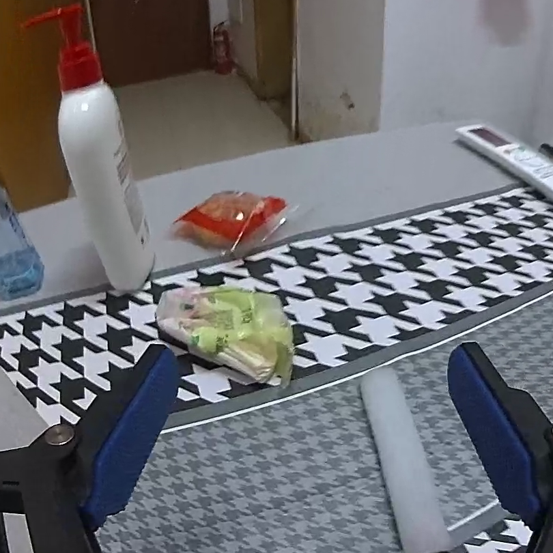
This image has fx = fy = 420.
(1) Scanning the photo from top to bottom, which of the white pump bottle @ <100, 176> or the pale foam roll @ <403, 462> would you reach last? Return JSON.
Solution: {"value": "the pale foam roll"}
(2) If I crop a thin strip at a time from the left side, which of the pale foam roll @ <403, 462> or the red snack packet @ <229, 220> stays in the picture longer? Return JSON.
Solution: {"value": "the pale foam roll"}
(3) Which of the remote @ <532, 166> or the pale foam roll @ <403, 462> could be slid right, as the camera sees it, without getting any closer to the other? Return JSON.
Solution: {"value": "the remote"}
(4) To make the pale foam roll @ <403, 462> as far from the camera as the remote @ <532, 166>, which way would the pale foam roll @ <403, 462> need to move, toward the camera or away from the camera? Return JSON.
Solution: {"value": "away from the camera"}
(5) If the arm drove the camera straight at either of the remote @ <532, 166> or the white pump bottle @ <100, 176> at the same speed, which would leave more time to stop before impact? Return JSON.
Solution: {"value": "the remote"}
(6) Which direction, right or left as seen by the camera, moves the red snack packet @ <229, 220> horizontally farther from the remote @ <532, 166>? Return JSON.
Solution: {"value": "left"}
